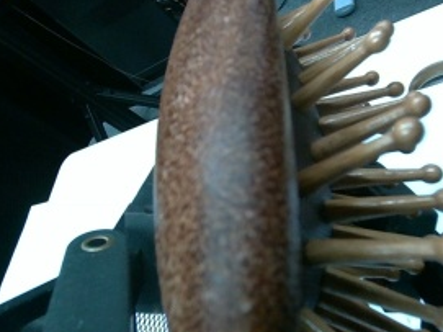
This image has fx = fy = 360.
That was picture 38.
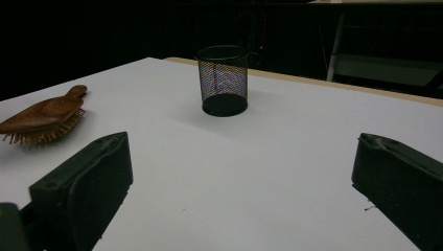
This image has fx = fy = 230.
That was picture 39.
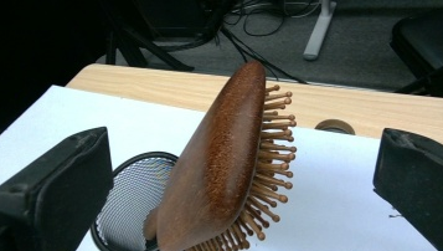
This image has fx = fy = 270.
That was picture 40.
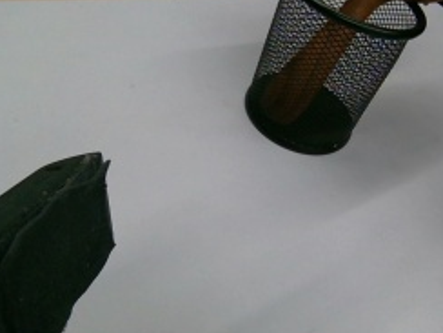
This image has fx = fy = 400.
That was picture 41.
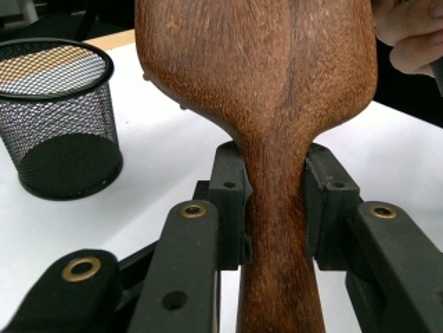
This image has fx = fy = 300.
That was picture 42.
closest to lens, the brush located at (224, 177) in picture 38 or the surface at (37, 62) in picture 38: The brush located at (224, 177) in picture 38
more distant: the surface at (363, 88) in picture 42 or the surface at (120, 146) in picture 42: The surface at (120, 146) in picture 42
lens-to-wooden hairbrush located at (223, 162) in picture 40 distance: 0.10 m
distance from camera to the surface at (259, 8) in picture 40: 1.77 m
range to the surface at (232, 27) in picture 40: 1.72 m
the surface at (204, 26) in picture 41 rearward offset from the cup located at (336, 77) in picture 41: 0.13 m
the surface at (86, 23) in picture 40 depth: 1.45 m
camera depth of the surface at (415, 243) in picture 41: 0.23 m
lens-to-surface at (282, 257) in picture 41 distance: 0.21 m
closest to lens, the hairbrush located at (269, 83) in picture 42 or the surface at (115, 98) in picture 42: The hairbrush located at (269, 83) in picture 42
